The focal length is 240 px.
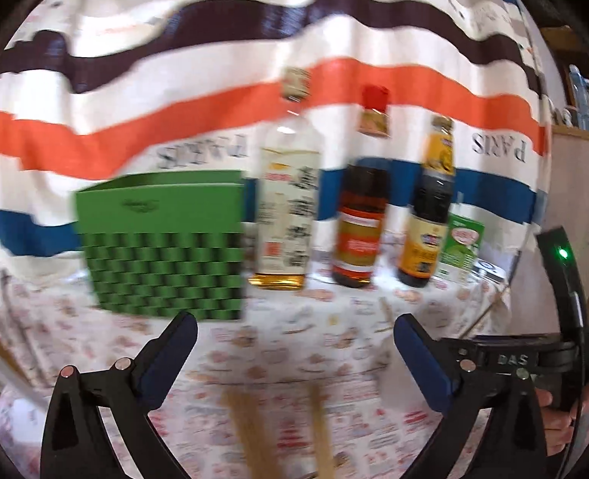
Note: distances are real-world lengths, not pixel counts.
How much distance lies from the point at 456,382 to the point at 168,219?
203mm

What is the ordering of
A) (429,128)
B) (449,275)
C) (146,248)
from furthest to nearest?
1. (449,275)
2. (429,128)
3. (146,248)

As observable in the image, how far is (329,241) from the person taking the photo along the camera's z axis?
0.303 metres

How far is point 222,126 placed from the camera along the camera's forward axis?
0.279 meters

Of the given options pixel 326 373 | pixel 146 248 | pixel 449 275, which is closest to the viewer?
pixel 146 248

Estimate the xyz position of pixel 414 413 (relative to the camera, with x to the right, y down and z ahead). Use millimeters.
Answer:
(170, 244, 229)

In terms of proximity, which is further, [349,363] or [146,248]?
[349,363]

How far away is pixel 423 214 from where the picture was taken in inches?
10.81

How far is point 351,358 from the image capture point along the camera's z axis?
300mm

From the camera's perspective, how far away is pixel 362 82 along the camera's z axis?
9.52 inches

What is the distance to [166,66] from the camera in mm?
169

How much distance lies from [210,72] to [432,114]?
28.3 cm

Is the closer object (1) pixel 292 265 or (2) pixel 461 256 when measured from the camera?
(1) pixel 292 265

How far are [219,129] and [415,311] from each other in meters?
0.369

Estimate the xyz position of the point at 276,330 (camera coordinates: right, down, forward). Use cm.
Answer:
(-2.1, 10.5, 25.5)

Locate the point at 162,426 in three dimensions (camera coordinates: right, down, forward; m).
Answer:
(-0.163, 0.229, 0.184)

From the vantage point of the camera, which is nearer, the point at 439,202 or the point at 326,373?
the point at 439,202

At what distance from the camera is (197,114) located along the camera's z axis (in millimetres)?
241

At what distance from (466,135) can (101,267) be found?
52.1 centimetres

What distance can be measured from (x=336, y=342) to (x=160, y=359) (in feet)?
0.823

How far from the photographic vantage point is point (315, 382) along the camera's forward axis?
0.297 m

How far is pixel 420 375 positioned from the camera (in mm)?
72

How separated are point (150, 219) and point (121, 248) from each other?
4.4cm
